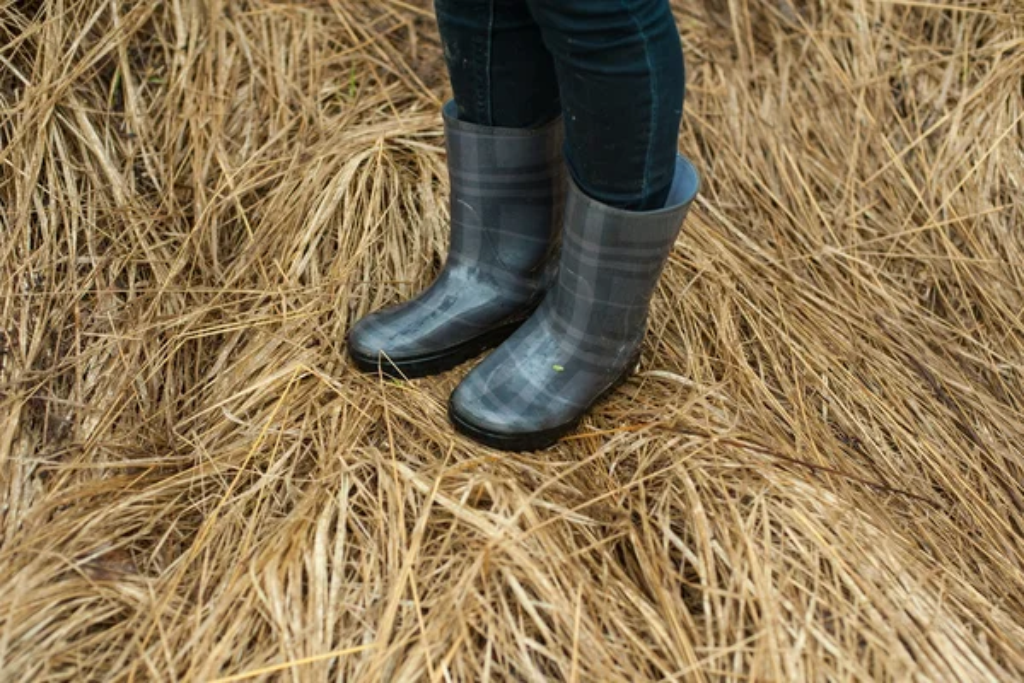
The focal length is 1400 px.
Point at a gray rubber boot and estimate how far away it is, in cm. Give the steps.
Position in the image: (576, 325)
Opposite edges: (490, 444), (688, 164)
Span in the image = sqrt((688 - 490)**2 + (444 - 164)**2) = 343 px
Physical span ~ 28.5 cm
Distance = focal length * physical span / span in the image = 1400 * 28.5 / 343 = 116.3 cm
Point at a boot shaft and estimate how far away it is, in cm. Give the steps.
Position in the image: (615, 263)
Opposite edges: (572, 335), (678, 157)
Span in the image = sqrt((678 - 572)**2 + (335 - 157)**2) = 207 px
Physical span ~ 16.7 cm
Distance = focal length * physical span / span in the image = 1400 * 16.7 / 207 = 112.9 cm
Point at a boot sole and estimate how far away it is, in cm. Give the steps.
Position in the image: (536, 436)
Opposite edges: (456, 431), (632, 374)
Span in the image = sqrt((632 - 456)**2 + (431 - 374)**2) = 185 px
Physical span ~ 15.4 cm
Distance = focal length * physical span / span in the image = 1400 * 15.4 / 185 = 116.5 cm
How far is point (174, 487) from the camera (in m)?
1.136
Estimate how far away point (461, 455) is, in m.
1.161
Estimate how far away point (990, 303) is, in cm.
135.7
